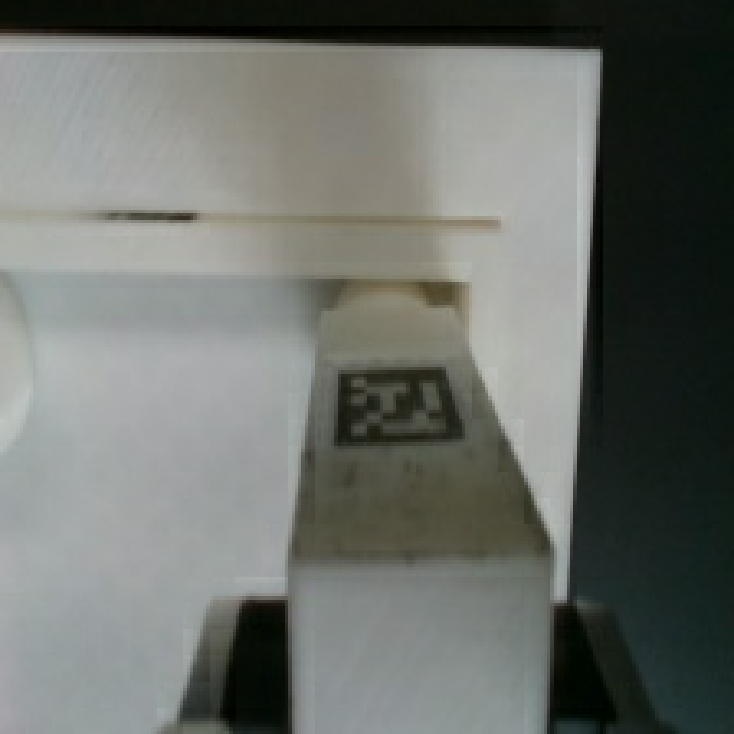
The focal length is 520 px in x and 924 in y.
**Question:** Is the tray at (x=198, y=132) less than 200 mm out from the lens? Yes or no?
**Answer:** Yes.

**Question:** Report the depth value at the leg at (x=411, y=493).
**Answer:** 66 mm from the camera.

**Question:** Can you tell how far pixel (x=119, y=476) is from the camera?
**Answer:** The depth is 150 mm.

**Question:** Pixel (x=470, y=231) and pixel (x=257, y=332): which is further from the camera?
**Answer:** I think pixel (x=257, y=332).

**Question:** Could you estimate how far pixel (x=634, y=109) is from the camera?
**Answer:** About 139 mm from the camera.

